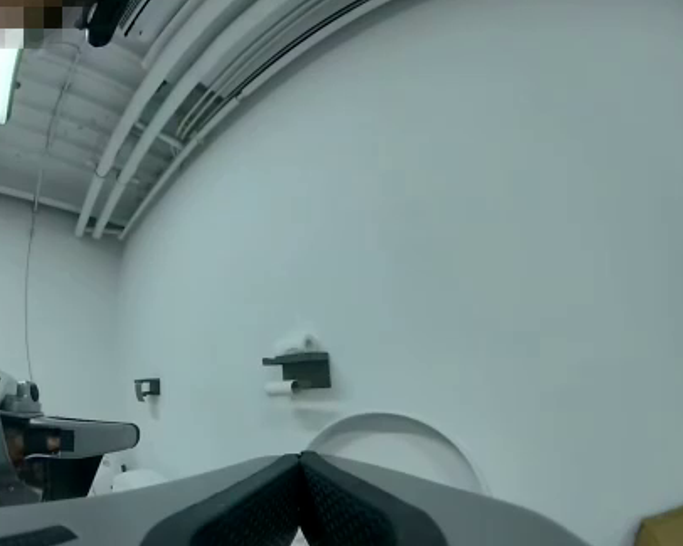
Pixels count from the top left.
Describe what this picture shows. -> A gripper with dark fingertips is in front of a toilet with a raised white seat or lid, beside a plain pale wall with a dark toilet paper holder, under exposed ceiling pipes.
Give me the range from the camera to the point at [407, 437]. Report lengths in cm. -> 34.2
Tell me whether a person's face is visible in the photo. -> No, none is visible.
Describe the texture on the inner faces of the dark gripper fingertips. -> A fine, bumpy grid-like texture
